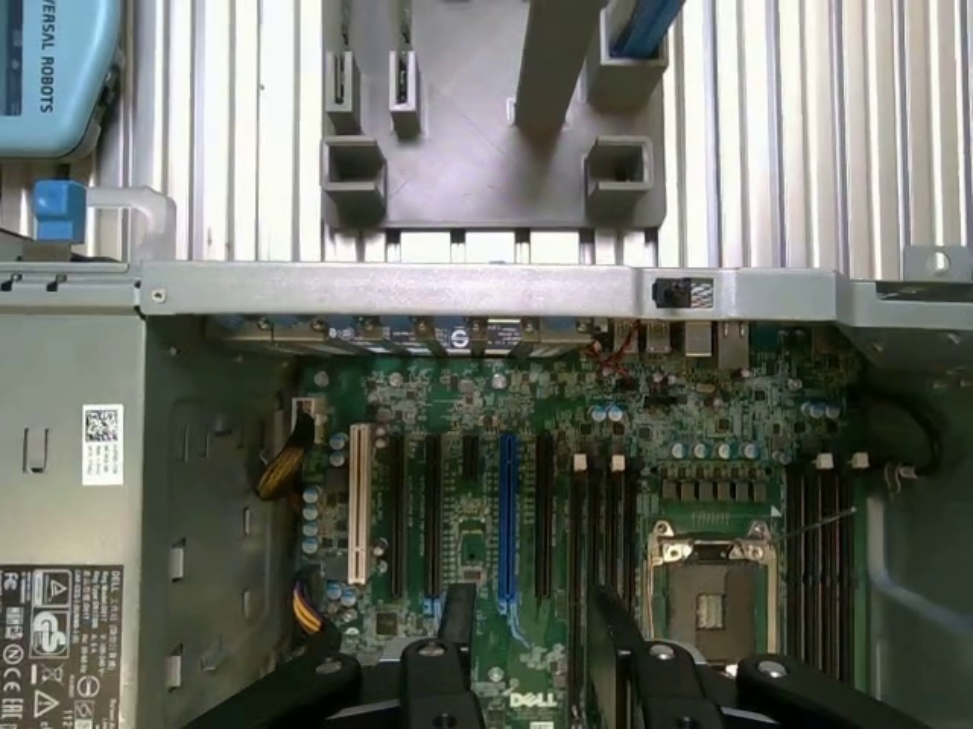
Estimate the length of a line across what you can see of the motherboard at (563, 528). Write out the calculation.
True span ~ 31.7 cm
Edge pixels: (301, 536), (860, 519)
Span in the image = sqrt((860 - 301)**2 + (536 - 519)**2) = 559 px
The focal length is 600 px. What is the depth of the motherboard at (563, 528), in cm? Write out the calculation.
Depth = focal length * true span / span in the image = 600 * 31.7 / 559 = 34.0 cm
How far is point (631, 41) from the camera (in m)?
0.316
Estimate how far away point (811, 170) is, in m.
0.375
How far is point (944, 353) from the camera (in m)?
0.242
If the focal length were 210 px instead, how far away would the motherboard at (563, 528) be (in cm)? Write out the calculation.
Depth = focal length * true span / span in the image = 210 * 31.7 / 559 = 11.9 cm
